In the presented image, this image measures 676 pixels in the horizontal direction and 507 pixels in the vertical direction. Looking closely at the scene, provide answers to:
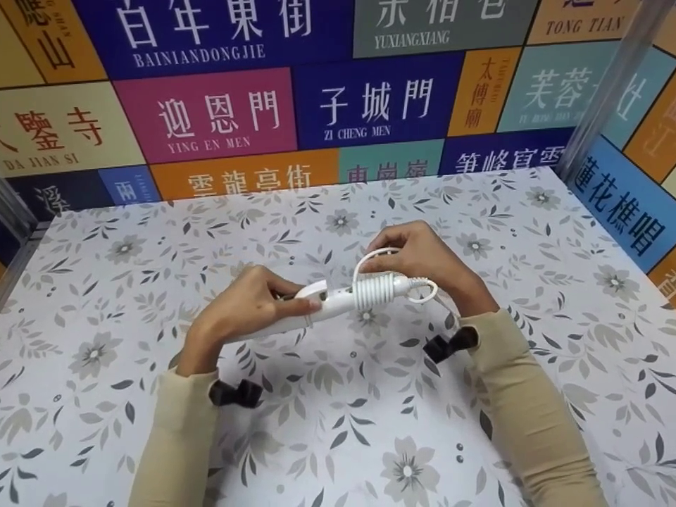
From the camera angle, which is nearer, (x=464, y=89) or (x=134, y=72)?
(x=134, y=72)

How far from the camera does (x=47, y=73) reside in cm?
60.0

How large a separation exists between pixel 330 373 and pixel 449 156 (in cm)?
55.6

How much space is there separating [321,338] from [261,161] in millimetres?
411

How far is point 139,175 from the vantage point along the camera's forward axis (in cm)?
76.2

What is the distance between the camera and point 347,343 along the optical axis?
0.565 m

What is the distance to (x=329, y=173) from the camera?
82.2 cm

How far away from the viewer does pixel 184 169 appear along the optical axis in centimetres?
76.7

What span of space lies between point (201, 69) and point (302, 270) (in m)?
0.387

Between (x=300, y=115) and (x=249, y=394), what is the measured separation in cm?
52.7

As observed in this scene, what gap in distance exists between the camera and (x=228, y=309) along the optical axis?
1.265 ft

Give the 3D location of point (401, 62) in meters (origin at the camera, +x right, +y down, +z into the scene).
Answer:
(0.114, -0.343, 0.679)

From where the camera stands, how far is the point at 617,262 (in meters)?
0.688

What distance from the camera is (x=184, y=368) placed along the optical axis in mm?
371

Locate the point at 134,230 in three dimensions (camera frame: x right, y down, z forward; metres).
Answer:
(-0.418, -0.047, 0.743)

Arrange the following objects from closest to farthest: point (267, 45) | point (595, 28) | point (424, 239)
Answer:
point (424, 239) → point (267, 45) → point (595, 28)

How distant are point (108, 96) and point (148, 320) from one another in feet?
1.322

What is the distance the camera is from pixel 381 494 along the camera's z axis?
1.411 feet

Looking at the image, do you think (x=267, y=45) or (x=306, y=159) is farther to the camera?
(x=306, y=159)

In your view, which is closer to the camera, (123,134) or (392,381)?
(392,381)

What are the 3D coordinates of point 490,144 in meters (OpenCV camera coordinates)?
(0.332, -0.237, 0.835)

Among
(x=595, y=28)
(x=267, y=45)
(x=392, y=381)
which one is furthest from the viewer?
(x=595, y=28)

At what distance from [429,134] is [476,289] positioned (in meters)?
0.462
